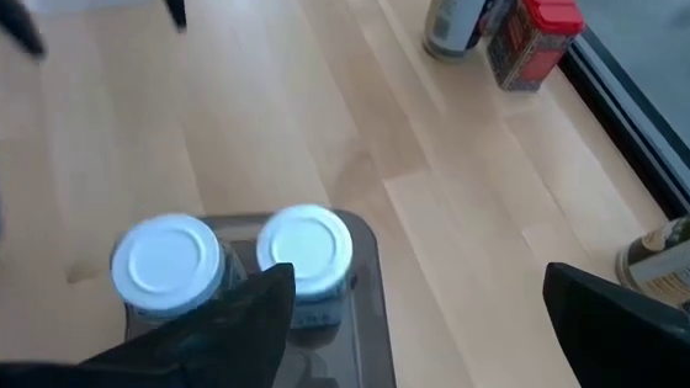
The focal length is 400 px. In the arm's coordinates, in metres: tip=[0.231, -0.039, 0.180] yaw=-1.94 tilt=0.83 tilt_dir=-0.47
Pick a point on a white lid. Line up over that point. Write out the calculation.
White lid: pixel (303, 240)
Where the gripper would land: (381, 347)
Error right in the picture ≈ -0.041 m
Error up in the picture ≈ 0.043 m
Picture right, in the arm's axes = (cos(yaw), sin(yaw)) = (cos(-1.94), sin(-1.94)) = (-0.361, -0.933)
Picture up, in the arm's axes = (-sin(yaw), cos(yaw)) = (0.933, -0.361)
Move = error right * picture right + error up * picture up = -0.041 * (-0.361, -0.933) + 0.043 * (0.933, -0.361) = (0.055, 0.023) m
New position = tip + move = (0.231, -0.039) + (0.055, 0.023) = (0.286, -0.016) m
Length of the move = sqrt(0.055^2 + 0.023^2) = 0.060 m
Lined up to begin with (within 0.02 m)? 0.060 >= 0.02, so no
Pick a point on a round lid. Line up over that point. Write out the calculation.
Round lid: pixel (166, 265)
Where the gripper would land: (381, 347)
Error right in the picture ≈ -0.100 m
Error up in the picture ≈ 0.028 m
Picture right, in the arm's axes = (cos(yaw), sin(yaw)) = (cos(-1.94), sin(-1.94)) = (-0.361, -0.933)
Picture up, in the arm's axes = (-sin(yaw), cos(yaw)) = (0.933, -0.361)
Move = error right * picture right + error up * picture up = -0.100 * (-0.361, -0.933) + 0.028 * (0.933, -0.361) = (0.062, 0.083) m
New position = tip + move = (0.231, -0.039) + (0.062, 0.083) = (0.293, 0.044) m
Length of the move = sqrt(0.062^2 + 0.083^2) = 0.104 m
Lined up to begin with (within 0.02 m)? 0.104 >= 0.02, so no
